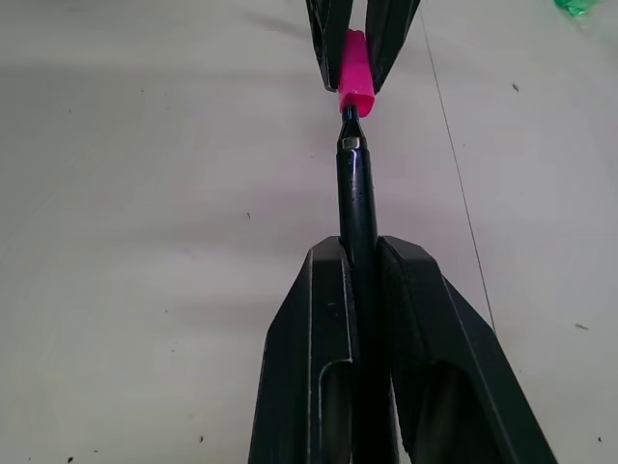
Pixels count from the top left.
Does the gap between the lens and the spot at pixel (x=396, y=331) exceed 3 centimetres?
yes
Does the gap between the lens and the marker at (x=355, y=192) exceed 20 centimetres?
no
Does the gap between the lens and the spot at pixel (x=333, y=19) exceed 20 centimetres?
no
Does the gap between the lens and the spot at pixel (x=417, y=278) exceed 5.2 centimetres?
yes
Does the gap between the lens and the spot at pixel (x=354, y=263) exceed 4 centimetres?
yes
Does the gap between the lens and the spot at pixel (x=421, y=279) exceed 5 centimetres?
yes
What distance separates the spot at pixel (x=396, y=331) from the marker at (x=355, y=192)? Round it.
4 centimetres
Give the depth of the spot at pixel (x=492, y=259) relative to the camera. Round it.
25 centimetres
